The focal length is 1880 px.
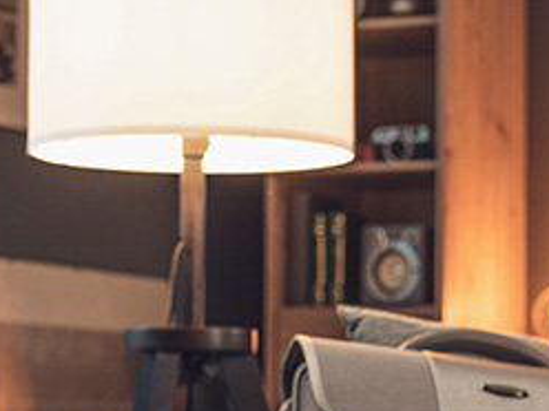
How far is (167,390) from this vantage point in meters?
2.64

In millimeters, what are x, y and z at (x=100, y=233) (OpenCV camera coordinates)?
(-344, 57, 3888)

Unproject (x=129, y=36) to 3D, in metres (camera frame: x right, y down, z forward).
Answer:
(-0.19, -0.22, 2.56)

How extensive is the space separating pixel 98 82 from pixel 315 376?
0.70m

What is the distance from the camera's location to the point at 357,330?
7.63 feet

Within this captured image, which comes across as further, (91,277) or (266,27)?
(91,277)

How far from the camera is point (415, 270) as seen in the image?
4063 millimetres

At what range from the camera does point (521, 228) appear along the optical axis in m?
4.36

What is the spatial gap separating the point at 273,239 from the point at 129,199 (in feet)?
1.19

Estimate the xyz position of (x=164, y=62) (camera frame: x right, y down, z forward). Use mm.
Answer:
(-142, -189, 2552)

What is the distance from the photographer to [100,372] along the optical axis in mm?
3756

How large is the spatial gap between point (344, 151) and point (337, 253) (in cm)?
145

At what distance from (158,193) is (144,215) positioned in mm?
66

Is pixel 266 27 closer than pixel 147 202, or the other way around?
pixel 266 27

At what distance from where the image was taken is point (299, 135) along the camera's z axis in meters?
2.61

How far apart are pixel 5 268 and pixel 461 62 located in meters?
1.10

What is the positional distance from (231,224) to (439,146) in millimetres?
613

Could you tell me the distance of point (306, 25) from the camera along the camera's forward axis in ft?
8.64

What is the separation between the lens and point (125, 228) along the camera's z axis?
3.97 m

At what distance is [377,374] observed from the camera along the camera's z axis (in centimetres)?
208
